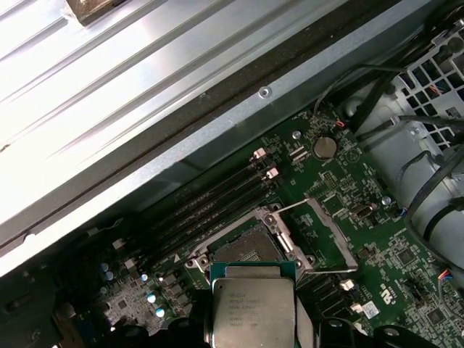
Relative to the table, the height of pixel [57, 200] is 17 cm.
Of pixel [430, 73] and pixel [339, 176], pixel [430, 73] is higher.
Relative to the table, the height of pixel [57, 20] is 0 cm.
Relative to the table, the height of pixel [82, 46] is 0 cm.
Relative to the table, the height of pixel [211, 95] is 17 cm.
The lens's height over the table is 28 cm.
